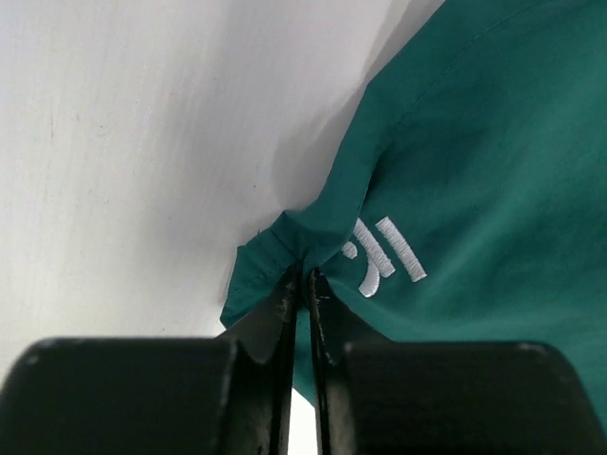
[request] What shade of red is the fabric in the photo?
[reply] It's dark green, not red.
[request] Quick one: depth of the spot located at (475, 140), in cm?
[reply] Around 12.7 cm
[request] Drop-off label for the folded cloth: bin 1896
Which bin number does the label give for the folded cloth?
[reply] The label gives bin 1896 for the folded cloth.
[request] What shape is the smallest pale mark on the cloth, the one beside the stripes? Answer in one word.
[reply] Round
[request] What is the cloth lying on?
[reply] A white surface.
